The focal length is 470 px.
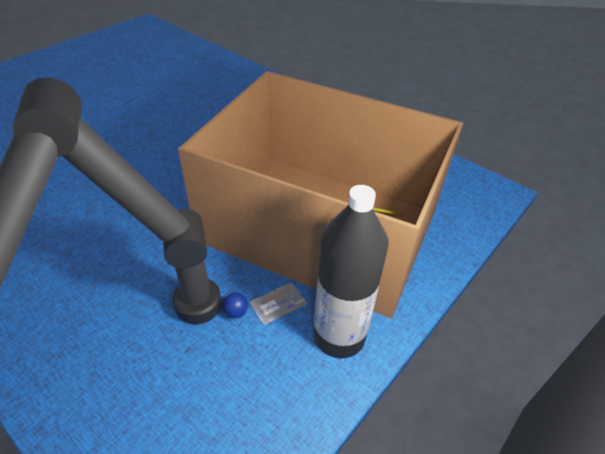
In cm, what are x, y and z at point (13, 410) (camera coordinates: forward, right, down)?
(67.1, -41.5, 26.3)

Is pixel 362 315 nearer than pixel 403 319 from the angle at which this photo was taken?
Yes

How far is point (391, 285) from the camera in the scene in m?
0.744

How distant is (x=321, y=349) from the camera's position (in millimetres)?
752

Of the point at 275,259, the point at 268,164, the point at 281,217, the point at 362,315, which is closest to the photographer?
the point at 362,315

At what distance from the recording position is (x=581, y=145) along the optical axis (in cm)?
253.0

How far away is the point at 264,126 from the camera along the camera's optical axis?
3.320 ft

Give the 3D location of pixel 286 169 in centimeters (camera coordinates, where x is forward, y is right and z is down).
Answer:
(107.4, -3.7, -13.3)

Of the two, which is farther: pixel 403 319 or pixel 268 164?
pixel 268 164

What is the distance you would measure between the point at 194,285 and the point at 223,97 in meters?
0.720

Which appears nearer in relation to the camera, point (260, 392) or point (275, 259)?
point (260, 392)

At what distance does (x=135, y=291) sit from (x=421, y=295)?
1.666ft

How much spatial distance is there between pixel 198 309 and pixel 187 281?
0.065m

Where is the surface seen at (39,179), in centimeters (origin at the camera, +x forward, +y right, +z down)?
(48.9, -27.5, -4.9)

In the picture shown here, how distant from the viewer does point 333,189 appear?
3.377ft

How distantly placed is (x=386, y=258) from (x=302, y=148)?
41.3 cm

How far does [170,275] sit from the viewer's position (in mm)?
851

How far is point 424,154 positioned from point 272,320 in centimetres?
43.1

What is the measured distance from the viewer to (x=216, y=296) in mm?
778

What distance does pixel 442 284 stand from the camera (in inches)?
33.75

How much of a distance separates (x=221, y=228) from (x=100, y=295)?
0.239 metres

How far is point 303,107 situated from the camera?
95.9cm

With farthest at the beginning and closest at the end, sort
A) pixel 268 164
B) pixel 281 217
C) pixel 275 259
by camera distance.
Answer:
pixel 268 164, pixel 275 259, pixel 281 217
